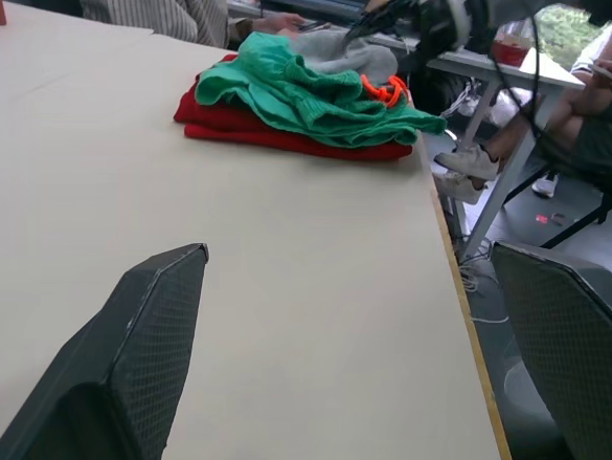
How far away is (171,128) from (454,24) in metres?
0.302

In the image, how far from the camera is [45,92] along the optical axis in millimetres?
397

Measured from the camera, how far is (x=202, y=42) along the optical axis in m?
0.908

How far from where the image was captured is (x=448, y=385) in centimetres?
20.3

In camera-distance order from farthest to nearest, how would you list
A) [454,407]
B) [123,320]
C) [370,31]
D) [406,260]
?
[370,31]
[406,260]
[454,407]
[123,320]

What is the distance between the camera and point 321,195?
1.087ft

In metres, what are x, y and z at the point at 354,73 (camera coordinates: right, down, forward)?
(0.045, -0.148, 0.388)

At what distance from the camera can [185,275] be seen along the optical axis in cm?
8.4

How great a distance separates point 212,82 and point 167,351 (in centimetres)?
33.6

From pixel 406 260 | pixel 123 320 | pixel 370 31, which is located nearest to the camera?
pixel 123 320

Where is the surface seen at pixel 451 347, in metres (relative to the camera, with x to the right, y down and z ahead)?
(0.079, 0.063, 0.224)

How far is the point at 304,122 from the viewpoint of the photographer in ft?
1.203

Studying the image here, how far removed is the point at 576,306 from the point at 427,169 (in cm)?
35.6

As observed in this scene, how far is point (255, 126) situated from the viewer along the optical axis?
0.376 m

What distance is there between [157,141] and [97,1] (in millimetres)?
692

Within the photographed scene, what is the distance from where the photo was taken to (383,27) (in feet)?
1.480

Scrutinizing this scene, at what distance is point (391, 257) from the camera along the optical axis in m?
0.280

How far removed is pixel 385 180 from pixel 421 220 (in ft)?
0.201

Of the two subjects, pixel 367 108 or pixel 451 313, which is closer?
pixel 451 313

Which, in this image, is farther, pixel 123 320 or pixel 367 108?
pixel 367 108

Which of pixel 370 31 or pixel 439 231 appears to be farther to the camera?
pixel 370 31

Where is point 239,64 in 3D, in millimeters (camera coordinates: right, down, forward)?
(-67, -165, 408)

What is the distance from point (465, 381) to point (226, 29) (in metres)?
1.038
